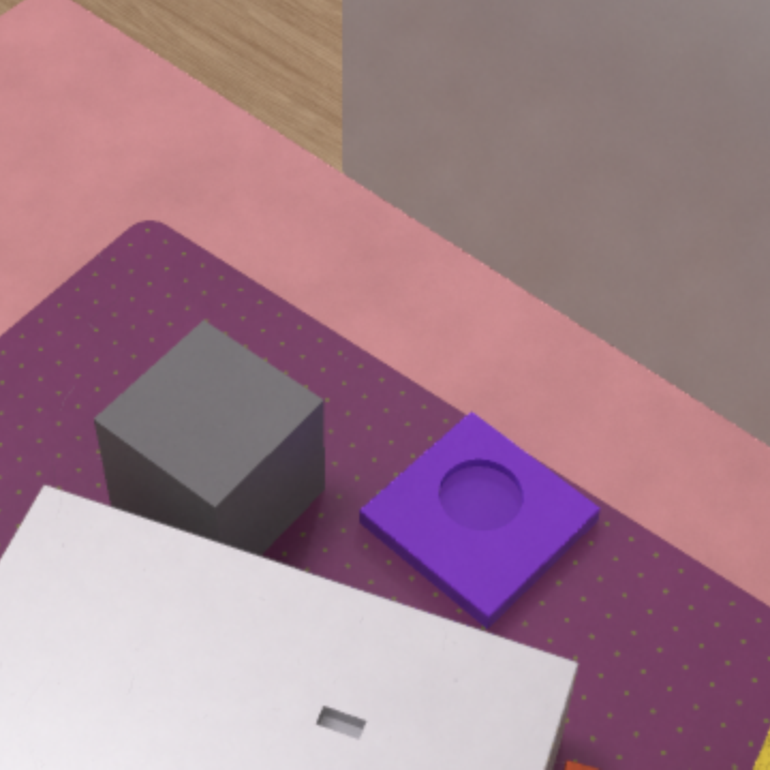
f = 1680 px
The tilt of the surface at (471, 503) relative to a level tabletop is 0 deg.
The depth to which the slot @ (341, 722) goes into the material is 0.7 cm.
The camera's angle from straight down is 37 deg.
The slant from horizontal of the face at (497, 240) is 90 deg.
